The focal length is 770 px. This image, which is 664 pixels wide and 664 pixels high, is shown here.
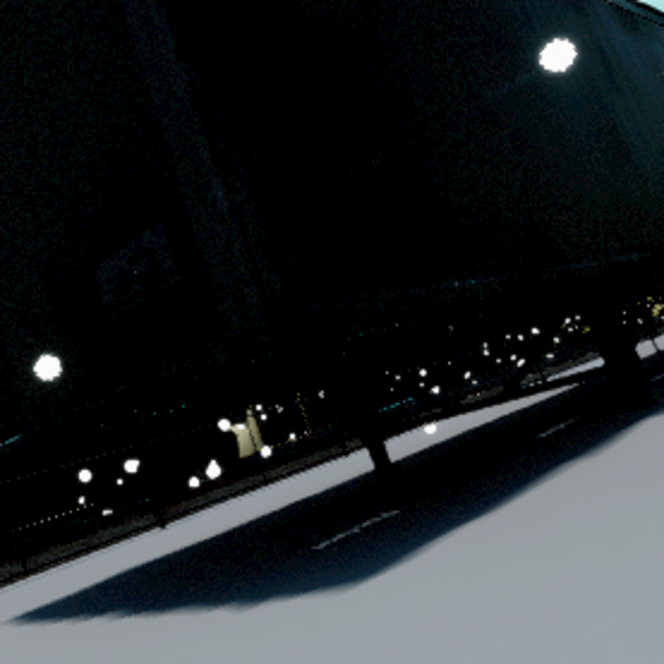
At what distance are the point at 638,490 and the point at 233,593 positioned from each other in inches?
62.3

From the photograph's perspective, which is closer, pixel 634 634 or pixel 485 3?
pixel 634 634

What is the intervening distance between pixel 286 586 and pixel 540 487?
48.4 inches

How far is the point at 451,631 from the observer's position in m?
1.96

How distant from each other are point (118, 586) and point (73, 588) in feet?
13.6

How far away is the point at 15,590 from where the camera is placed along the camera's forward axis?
8015 mm

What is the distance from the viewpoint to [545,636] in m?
1.75

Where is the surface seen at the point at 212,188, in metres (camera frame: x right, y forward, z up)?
(-0.48, 2.91, 0.56)

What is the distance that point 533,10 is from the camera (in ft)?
20.2

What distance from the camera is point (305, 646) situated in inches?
84.8

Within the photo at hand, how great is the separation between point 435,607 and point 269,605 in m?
0.80

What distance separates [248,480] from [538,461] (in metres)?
8.52

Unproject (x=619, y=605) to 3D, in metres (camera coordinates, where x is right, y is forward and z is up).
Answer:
(0.58, 1.81, -0.57)

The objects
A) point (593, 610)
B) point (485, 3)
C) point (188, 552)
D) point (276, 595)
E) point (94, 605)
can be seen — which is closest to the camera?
point (593, 610)

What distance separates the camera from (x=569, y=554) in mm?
2353

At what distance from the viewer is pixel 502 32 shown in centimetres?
554

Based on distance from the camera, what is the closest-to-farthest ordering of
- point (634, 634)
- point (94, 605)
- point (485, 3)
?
point (634, 634), point (94, 605), point (485, 3)

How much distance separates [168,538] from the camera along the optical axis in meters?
9.56

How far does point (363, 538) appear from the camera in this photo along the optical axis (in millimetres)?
3616

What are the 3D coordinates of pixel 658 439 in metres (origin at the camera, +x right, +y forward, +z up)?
(1.47, 3.99, -0.49)

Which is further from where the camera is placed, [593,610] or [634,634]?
[593,610]

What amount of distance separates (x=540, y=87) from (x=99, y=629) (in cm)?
459

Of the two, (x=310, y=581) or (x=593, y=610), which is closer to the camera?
(x=593, y=610)
